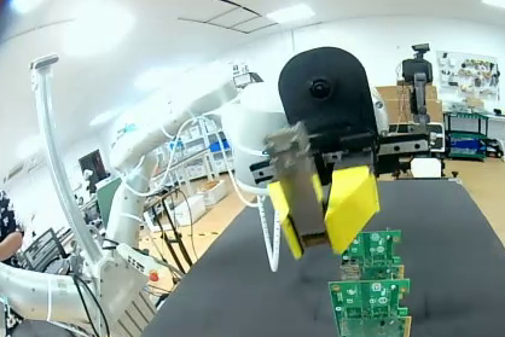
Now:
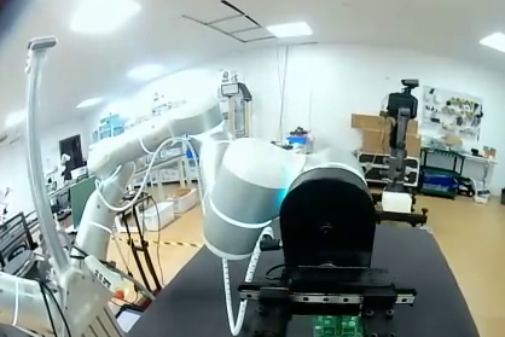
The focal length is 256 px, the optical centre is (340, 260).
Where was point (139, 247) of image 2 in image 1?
[173, 239]
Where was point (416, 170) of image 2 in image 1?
[441, 136]
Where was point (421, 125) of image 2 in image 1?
[439, 89]
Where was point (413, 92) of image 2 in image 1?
[426, 56]
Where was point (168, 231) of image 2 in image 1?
[201, 223]
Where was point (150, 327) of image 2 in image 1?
[184, 299]
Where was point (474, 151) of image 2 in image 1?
[496, 111]
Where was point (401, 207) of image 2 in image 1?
[431, 172]
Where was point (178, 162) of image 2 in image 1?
[202, 158]
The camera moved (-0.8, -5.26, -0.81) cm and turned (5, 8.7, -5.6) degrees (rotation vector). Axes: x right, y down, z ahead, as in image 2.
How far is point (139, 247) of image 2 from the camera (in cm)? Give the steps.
In image 1: (173, 239)
Lens distortion: too large to triangulate
Depth ~ 132.5 cm
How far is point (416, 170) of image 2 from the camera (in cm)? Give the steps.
In image 1: (441, 136)
Lens distortion: too large to triangulate
Depth ~ 323.0 cm
